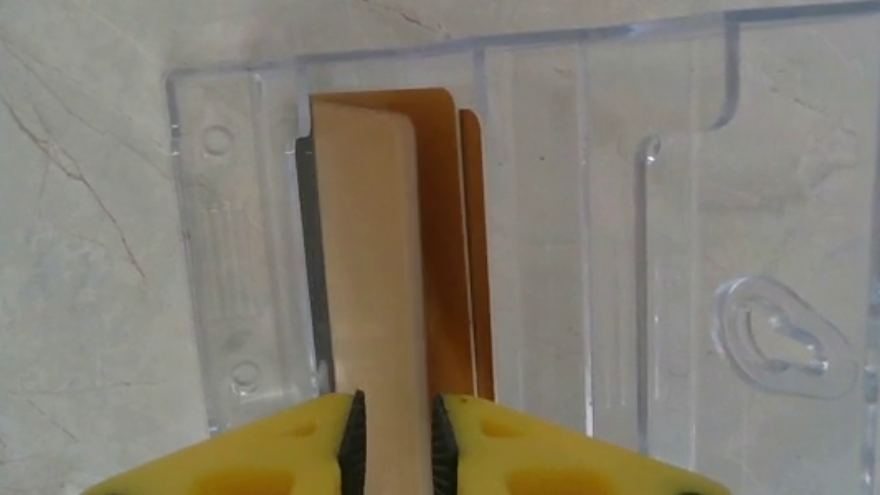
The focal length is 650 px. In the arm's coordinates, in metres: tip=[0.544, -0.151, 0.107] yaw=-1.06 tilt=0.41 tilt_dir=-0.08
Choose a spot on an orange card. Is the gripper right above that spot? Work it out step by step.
Orange card: pixel (453, 233)
Spot straight below the gripper: (395, 417)
Error right in the picture ≈ 0.008 m
Error up in the picture ≈ 0.027 m
Picture right, in the arm's axes = (cos(yaw), sin(yaw)) = (cos(-1.06), sin(-1.06)) = (0.489, -0.872)
Picture up, in the arm's axes = (-sin(yaw), cos(yaw)) = (0.872, 0.489)
Move = error right × picture right + error up × picture up = 0.008 × (0.489, -0.872) + 0.027 × (0.872, 0.489) = (0.027, 0.006) m
New position = tip + move = (0.544, -0.151) + (0.027, 0.006) = (0.571, -0.145) m
Distance to move = √(0.027² + 0.006²) = 0.028 m
Lined up (within 0.02 m)? 0.028 ≥ 0.02, so no
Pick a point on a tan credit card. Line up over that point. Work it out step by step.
Tan credit card: pixel (369, 264)
Spot straight below the gripper: (395, 417)
Error right in the picture ≈ -0.003 m
Error up in the picture ≈ 0.021 m
Picture right, in the arm's axes = (cos(yaw), sin(yaw)) = (cos(-1.06), sin(-1.06)) = (0.489, -0.872)
Picture up, in the arm's axes = (-sin(yaw), cos(yaw)) = (0.872, 0.489)
Move = error right × picture right + error up × picture up = -0.003 × (0.489, -0.872) + 0.021 × (0.872, 0.489) = (0.017, 0.013) m
New position = tip + move = (0.544, -0.151) + (0.017, 0.013) = (0.561, -0.138) m
Distance to move = √(0.017² + 0.013²) = 0.021 m
Lined up before the move (within 0.02 m)? 0.021 ≥ 0.02, so no
